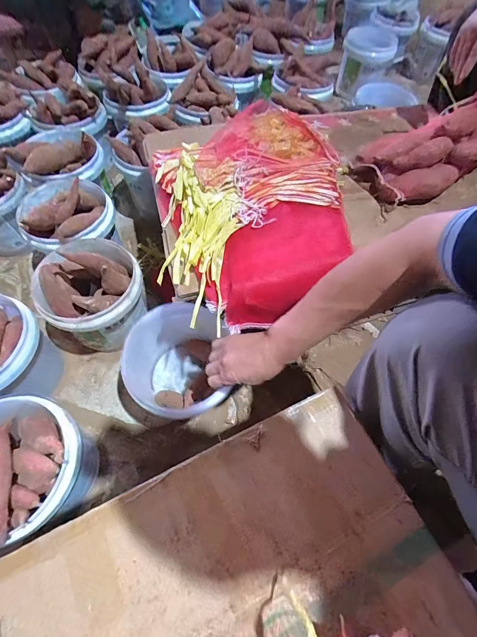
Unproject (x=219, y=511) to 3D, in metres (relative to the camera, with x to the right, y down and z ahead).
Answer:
(-0.021, 0.216, 0.350)

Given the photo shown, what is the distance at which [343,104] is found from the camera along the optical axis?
4.992ft

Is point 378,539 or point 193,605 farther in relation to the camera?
point 378,539

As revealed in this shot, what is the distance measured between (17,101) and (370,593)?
1.414 m

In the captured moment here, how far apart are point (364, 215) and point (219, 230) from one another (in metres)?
0.296

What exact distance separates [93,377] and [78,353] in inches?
2.89

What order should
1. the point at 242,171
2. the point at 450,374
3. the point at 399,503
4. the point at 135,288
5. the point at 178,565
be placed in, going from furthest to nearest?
the point at 135,288, the point at 242,171, the point at 399,503, the point at 178,565, the point at 450,374

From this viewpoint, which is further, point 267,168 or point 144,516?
point 267,168

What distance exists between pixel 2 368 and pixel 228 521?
0.480 meters

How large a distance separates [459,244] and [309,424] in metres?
0.256

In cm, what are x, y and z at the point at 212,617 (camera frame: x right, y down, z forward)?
(-2.6, 29.3, 30.7)

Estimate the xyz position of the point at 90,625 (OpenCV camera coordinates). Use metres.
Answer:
(-0.142, 0.295, 0.301)

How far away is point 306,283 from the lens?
1.765 feet

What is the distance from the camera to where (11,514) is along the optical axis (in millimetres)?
450

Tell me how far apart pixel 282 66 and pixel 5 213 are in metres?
1.081

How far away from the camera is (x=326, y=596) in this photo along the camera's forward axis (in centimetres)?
31.8

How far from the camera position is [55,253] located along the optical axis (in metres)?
0.666

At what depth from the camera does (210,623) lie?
1.002ft

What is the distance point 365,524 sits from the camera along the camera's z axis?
34.8 centimetres

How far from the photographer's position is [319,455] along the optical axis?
37.6cm

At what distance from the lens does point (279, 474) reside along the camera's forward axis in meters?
0.368

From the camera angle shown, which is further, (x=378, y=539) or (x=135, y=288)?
(x=135, y=288)

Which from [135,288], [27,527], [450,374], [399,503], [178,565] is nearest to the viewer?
[450,374]
